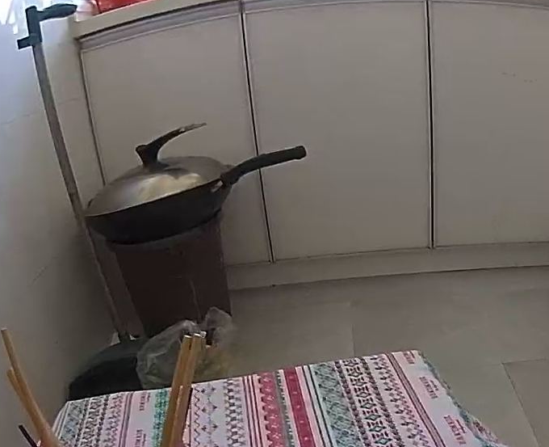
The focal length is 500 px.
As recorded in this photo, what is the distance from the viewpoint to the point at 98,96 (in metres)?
1.17

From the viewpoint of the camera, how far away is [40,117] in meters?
0.97

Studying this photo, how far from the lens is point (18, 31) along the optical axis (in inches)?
34.24

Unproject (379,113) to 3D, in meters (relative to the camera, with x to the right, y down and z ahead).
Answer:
(0.232, -0.262, 1.128)

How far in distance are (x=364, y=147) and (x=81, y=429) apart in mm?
879

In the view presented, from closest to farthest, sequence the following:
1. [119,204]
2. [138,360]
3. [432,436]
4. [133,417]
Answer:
1. [432,436]
2. [133,417]
3. [138,360]
4. [119,204]

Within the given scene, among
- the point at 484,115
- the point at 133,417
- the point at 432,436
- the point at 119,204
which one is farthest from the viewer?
the point at 484,115

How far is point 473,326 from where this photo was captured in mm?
1033

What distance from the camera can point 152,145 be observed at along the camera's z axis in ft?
3.32

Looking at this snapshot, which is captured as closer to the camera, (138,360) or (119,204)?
(138,360)

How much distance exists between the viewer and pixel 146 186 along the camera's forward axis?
0.94 metres

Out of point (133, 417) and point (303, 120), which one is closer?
point (133, 417)

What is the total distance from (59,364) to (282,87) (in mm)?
764

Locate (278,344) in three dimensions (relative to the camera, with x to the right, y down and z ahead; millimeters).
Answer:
(6, 271, 1100)

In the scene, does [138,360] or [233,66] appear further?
[233,66]

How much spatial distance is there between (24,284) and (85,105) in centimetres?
50.7

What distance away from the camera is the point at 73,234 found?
1069 mm

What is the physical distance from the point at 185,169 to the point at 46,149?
0.32 meters

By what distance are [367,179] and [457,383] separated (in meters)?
0.54

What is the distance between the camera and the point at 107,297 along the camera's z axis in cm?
99.3

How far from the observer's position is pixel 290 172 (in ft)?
3.94

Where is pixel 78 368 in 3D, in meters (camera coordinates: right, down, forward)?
(-0.438, 0.287, 0.998)

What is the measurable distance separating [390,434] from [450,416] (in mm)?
63
